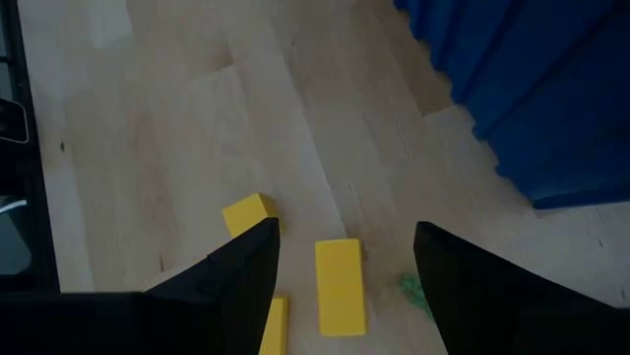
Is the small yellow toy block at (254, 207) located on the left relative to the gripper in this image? yes
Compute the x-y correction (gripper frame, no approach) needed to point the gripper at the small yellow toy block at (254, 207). 0.055 metres left and 0.041 metres down
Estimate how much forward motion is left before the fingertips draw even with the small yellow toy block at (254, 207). around 0.105 metres
